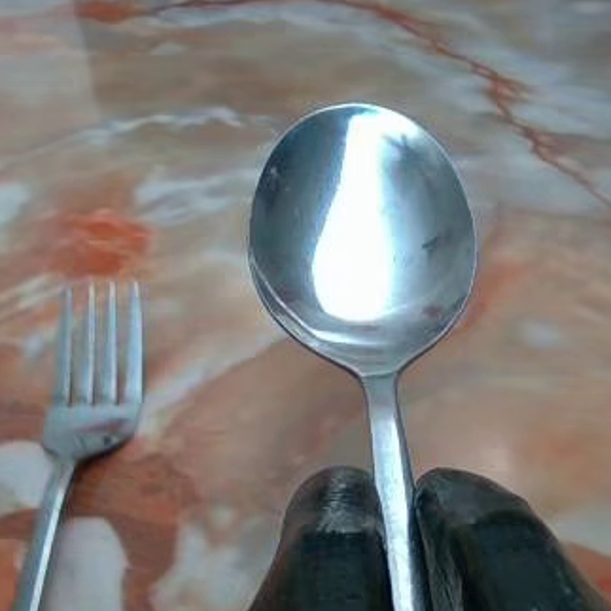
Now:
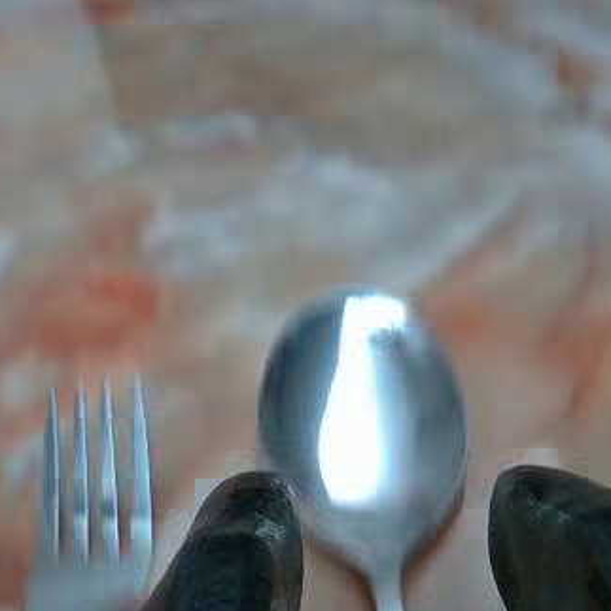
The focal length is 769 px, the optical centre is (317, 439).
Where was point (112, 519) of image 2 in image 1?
[111, 381]
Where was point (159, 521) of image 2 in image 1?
[148, 382]
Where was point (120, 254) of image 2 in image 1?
[118, 205]
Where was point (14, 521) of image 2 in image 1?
[32, 383]
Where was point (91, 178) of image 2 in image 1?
[95, 148]
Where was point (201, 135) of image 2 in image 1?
[189, 120]
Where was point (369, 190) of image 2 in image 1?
hidden
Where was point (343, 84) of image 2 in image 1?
[311, 88]
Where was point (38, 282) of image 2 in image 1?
[50, 222]
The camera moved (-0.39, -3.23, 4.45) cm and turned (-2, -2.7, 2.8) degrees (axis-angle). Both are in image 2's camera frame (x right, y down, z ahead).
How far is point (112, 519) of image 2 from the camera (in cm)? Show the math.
Match in image 1: (111, 381)
Lens distortion: small
Without the rotation = (111, 381) rotated by (2, 2.7, -2.8) degrees = (146, 364)
Shift in y = 364 - 519 = -155 px
Pixels from centre = 364 - 439 = -75 px
Depth = (focal length · move down - pixels from centre · move ahead) / shift = (769 · (-3.23) - (-75) · 4.45) / (-155) = (-2483.87 - (-333.75)) / (-155) = -2150.12 / (-155) = 13.9 cm
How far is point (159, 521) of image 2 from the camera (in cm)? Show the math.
Match in image 1: (148, 382)
Lens distortion: small
Without the rotation = (148, 382) rotated by (2, 2.7, -2.8) degrees = (182, 363)
Shift in y = 363 - 521 = -158 px
Pixels from centre = 363 - 439 = -76 px
Depth = (focal length · move down - pixels from centre · move ahead) / shift = (769 · (-3.23) - (-76) · 4.45) / (-158) = (-2483.87 - (-338.2)) / (-158) = -2145.67 / (-158) = 13.6 cm
